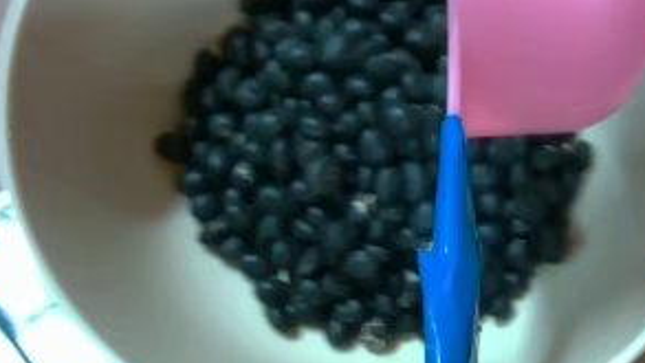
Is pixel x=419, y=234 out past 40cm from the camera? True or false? false
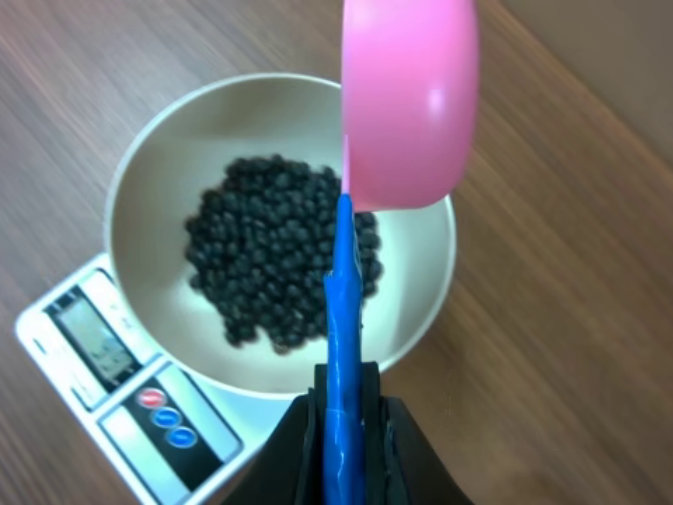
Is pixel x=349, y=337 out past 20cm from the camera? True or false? false
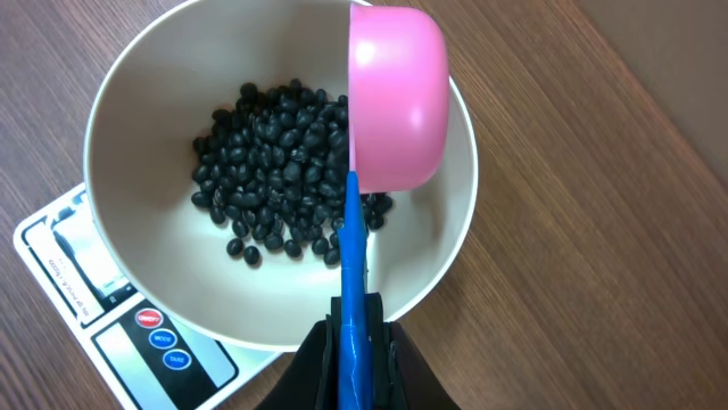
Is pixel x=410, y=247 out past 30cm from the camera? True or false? false
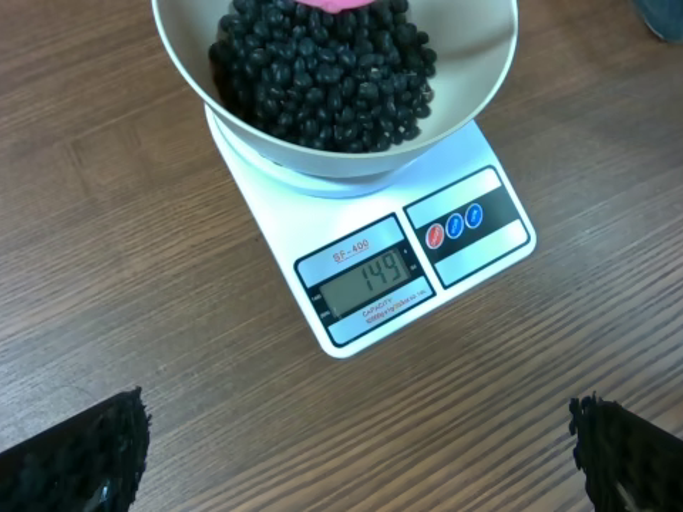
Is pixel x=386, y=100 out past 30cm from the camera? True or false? false
